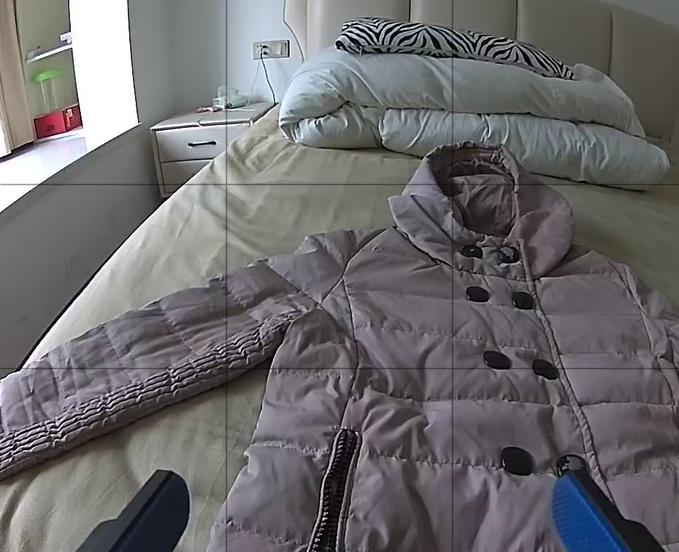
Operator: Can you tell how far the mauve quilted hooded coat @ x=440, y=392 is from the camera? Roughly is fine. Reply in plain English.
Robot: The camera is 348 mm from the mauve quilted hooded coat @ x=440, y=392.
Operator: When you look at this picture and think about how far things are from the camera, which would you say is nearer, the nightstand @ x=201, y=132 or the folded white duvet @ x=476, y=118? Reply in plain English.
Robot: The folded white duvet is nearer the lens.
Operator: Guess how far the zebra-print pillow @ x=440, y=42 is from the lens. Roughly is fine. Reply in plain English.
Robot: It's roughly 927 mm from the lens.
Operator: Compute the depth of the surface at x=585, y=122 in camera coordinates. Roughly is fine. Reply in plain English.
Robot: The surface at x=585, y=122 sits about 911 mm away.
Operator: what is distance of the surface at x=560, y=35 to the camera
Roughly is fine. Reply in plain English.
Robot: I'd estimate 1497 mm.
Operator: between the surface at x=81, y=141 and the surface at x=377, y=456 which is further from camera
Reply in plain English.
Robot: Looks like the surface at x=81, y=141.
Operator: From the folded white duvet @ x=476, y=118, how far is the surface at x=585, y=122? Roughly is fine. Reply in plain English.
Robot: That's roughly 277 mm.
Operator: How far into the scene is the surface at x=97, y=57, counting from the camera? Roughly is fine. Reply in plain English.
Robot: Somewhere near 1586 mm.
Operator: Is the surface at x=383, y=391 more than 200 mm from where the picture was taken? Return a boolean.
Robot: True
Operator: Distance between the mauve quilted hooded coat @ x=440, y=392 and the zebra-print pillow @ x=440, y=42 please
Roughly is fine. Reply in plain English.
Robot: ~888 mm
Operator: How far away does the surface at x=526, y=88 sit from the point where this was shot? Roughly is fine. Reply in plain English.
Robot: Estimated at 892 mm.
